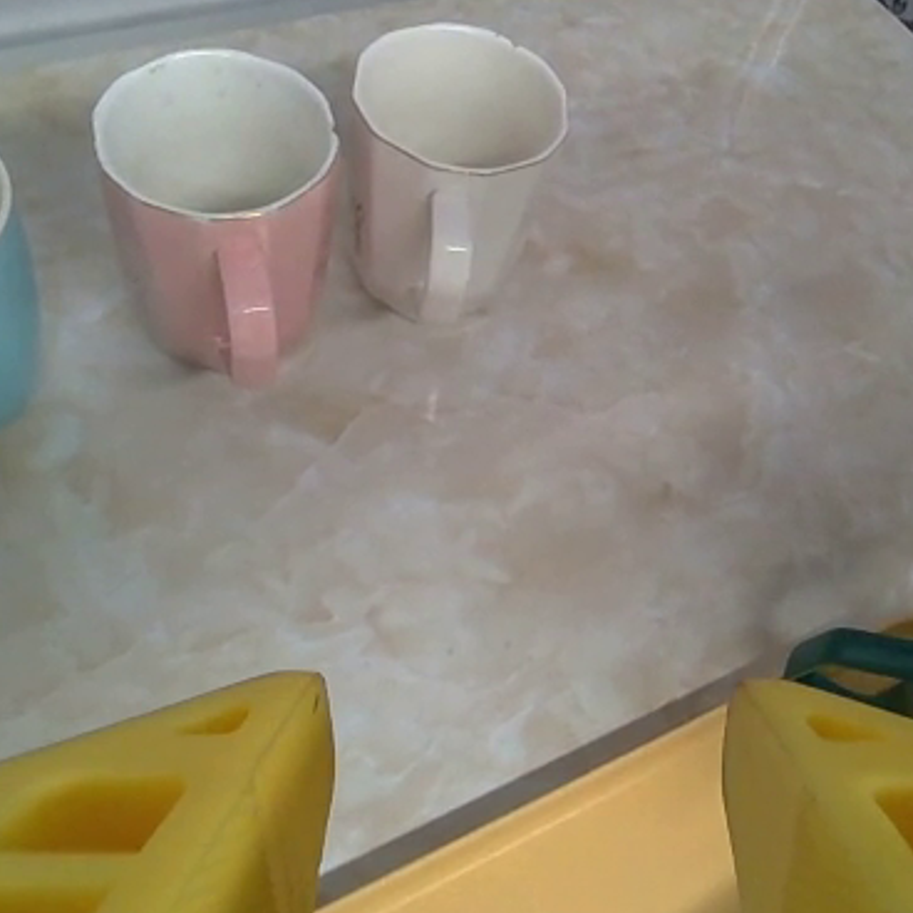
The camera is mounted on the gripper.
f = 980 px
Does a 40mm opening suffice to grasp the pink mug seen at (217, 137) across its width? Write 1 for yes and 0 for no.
0
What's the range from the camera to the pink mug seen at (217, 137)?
370mm
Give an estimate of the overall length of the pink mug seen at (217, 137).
122mm
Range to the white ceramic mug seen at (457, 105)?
406mm
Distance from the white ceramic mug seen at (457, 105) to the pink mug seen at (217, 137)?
99mm
